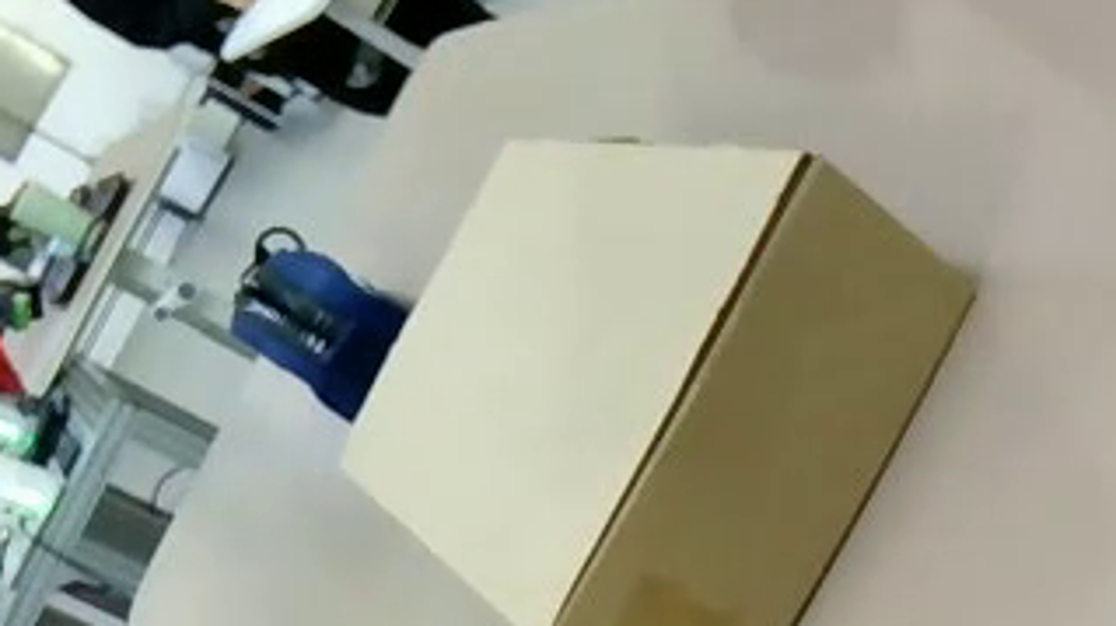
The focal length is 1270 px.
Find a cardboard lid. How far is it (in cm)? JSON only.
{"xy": [540, 361], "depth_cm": 48.8}
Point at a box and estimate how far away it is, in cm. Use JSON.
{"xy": [659, 375], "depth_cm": 41.2}
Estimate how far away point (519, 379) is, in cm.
49.2
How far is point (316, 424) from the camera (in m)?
0.94
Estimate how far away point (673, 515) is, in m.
0.41
